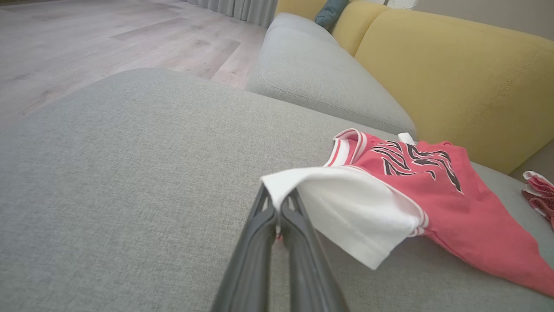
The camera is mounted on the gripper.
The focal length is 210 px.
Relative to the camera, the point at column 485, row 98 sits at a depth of 21 in.
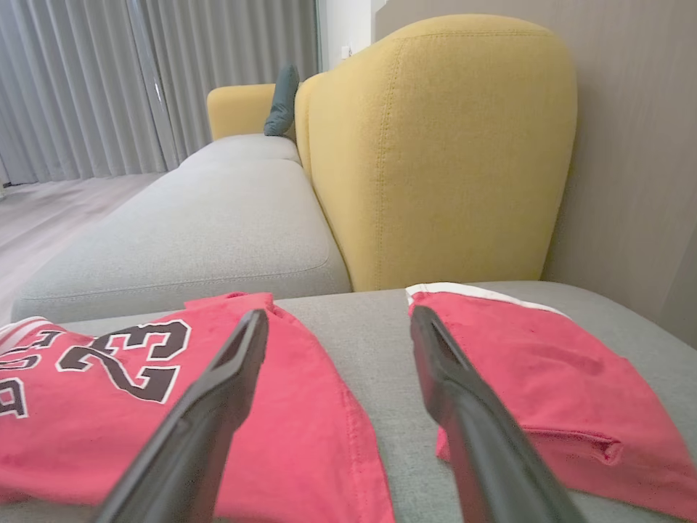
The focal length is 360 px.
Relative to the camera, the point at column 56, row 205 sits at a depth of 98 in.
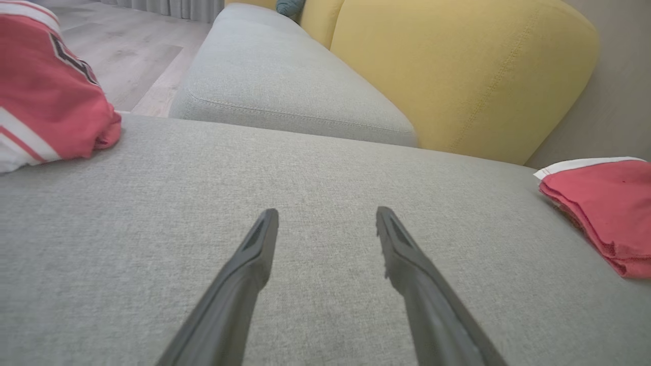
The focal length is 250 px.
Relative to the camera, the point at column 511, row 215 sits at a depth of 11 in.
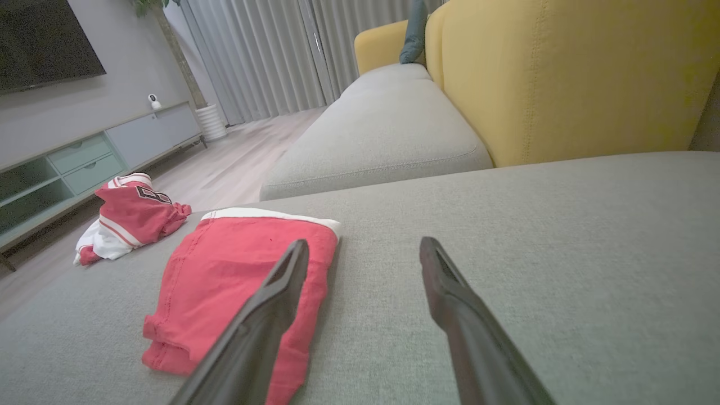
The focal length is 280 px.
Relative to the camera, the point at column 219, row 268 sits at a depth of 10 in.
